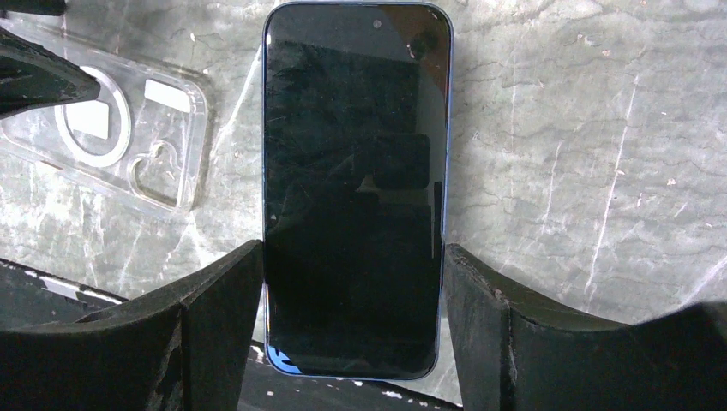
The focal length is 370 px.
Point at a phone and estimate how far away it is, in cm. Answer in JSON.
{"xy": [357, 57], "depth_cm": 13.6}
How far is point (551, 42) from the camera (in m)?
0.144
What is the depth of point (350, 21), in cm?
13.4
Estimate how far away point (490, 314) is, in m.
0.091
